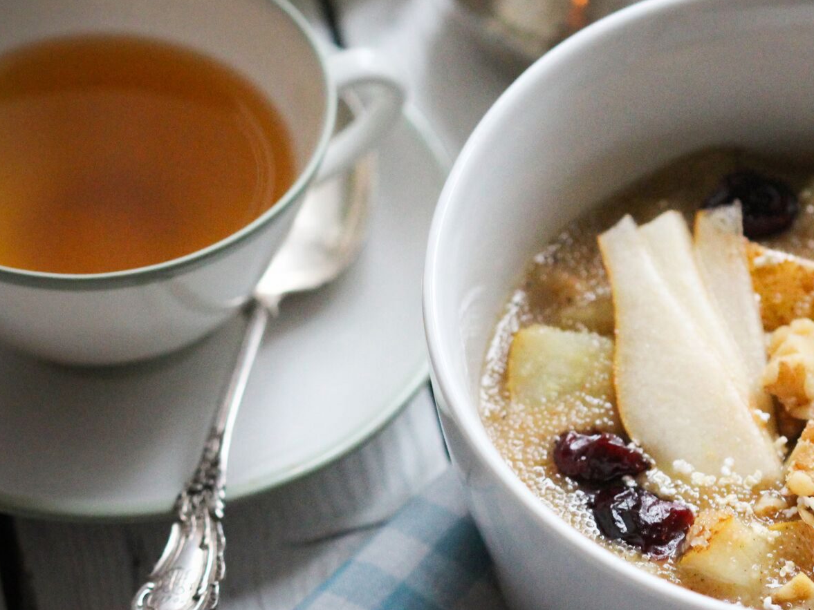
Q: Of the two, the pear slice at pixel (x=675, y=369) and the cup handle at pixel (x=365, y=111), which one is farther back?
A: the cup handle
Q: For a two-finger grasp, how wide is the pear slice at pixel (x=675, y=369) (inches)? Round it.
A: approximately 1 inch
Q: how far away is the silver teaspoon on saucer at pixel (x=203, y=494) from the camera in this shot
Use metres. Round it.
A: approximately 0.40 metres
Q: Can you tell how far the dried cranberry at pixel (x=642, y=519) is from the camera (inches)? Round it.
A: approximately 15 inches
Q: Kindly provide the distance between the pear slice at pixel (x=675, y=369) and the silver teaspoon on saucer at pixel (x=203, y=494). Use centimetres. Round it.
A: approximately 9 centimetres
